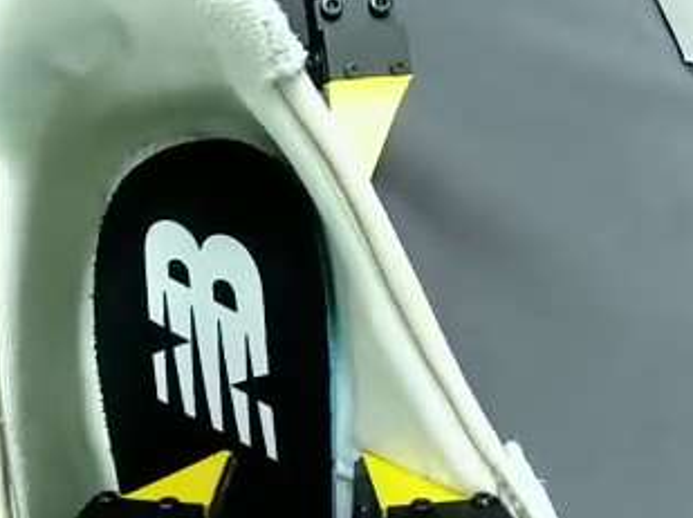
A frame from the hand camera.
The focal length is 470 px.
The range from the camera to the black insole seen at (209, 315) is 109 millimeters.
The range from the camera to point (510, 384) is 156 millimeters.
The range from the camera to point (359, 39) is 102 millimeters.
